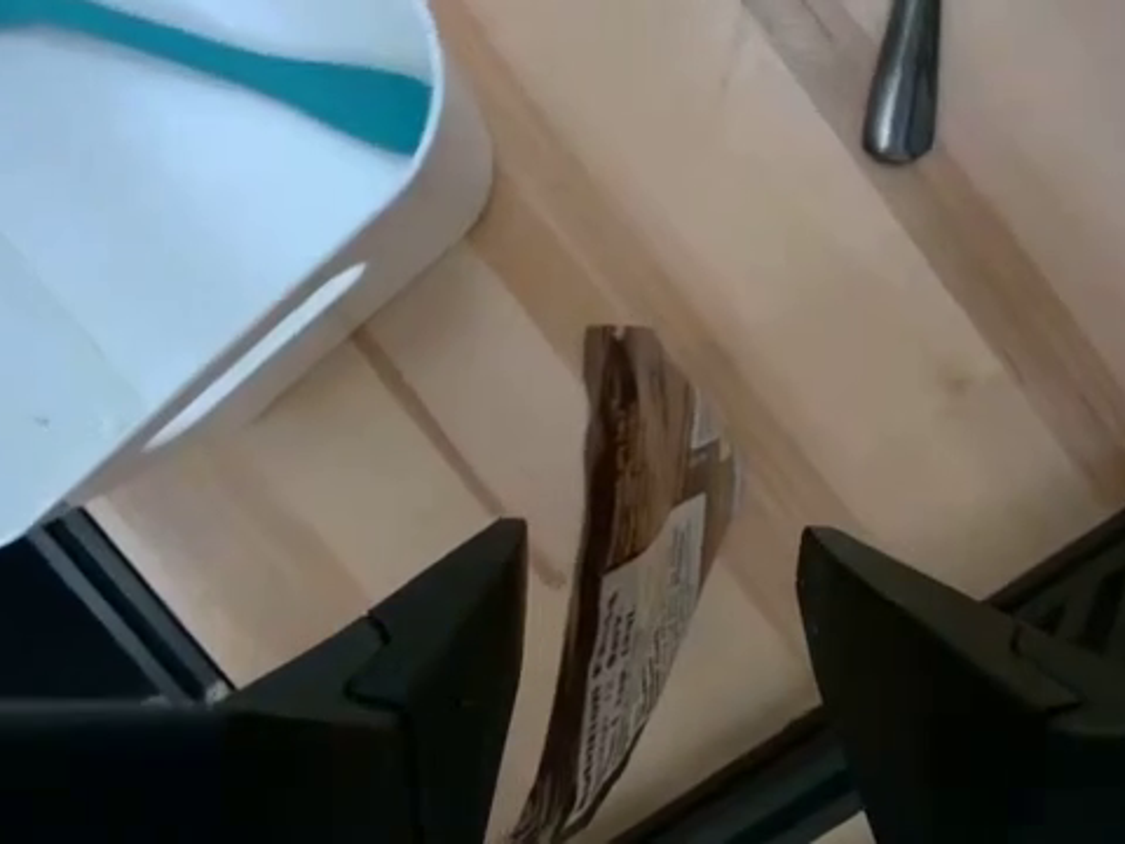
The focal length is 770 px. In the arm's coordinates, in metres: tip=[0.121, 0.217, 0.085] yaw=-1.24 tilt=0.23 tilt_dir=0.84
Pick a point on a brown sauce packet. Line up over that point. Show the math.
Brown sauce packet: at (631, 584)
Going straight down, the gripper lands at: (672, 515)
Gap right in the picture ≈ -0.005 m
Gap up in the picture ≈ -0.007 m
Picture right, in the arm's axes = (cos(yaw), sin(yaw)) = (cos(-1.24), sin(-1.24)) = (0.325, -0.946)
Picture up, in the arm's axes = (-sin(yaw), cos(yaw)) = (0.946, 0.325)
Move = gap right × picture right + gap up × picture up = -0.005 × (0.325, -0.946) + (-0.007) × (0.946, 0.325) = (-0.008, 0.002) m
New position = tip + move = (0.121, 0.217) + (-0.008, 0.002) = (0.113, 0.219) m
Length of the move = √((-0.008)² + 0.002²) = 0.008 m
Lined up to begin with (within 0.02 m)? 0.008 < 0.02, so yes
